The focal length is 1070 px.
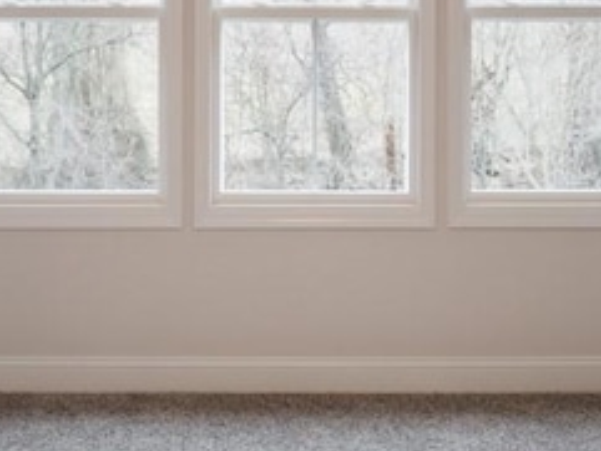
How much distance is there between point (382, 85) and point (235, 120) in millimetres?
597

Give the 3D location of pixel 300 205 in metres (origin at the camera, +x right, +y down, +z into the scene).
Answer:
(0.00, -0.08, 4.22)

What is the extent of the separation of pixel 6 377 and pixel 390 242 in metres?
1.60

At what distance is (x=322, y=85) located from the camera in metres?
4.22

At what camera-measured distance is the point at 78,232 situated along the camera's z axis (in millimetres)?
4239

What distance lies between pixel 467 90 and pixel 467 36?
8.4 inches

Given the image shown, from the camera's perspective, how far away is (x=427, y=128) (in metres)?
4.16

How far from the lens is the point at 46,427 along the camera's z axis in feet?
12.9

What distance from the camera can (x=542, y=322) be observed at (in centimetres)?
424

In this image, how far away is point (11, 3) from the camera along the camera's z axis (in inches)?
164

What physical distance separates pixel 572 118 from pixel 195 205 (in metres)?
1.52

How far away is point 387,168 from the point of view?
4.25m

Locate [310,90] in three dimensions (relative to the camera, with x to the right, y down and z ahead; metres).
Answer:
(0.04, -0.53, 4.22)

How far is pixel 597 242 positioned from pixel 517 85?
69 centimetres

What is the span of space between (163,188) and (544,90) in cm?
155

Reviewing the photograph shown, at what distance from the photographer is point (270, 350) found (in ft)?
14.0

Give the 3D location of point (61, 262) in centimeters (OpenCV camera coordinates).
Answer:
(-94, 14, 425)

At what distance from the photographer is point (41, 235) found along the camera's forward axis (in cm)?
424
